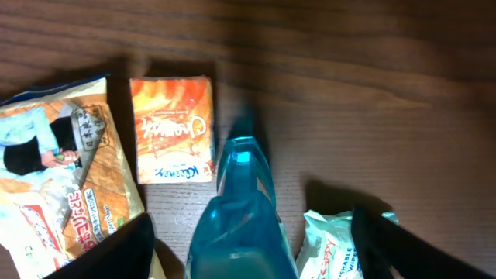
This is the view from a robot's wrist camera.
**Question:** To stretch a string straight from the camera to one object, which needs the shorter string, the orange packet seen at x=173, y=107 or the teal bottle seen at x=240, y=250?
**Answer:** The teal bottle

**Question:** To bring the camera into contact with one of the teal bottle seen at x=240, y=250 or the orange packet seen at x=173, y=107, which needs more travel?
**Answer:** The orange packet

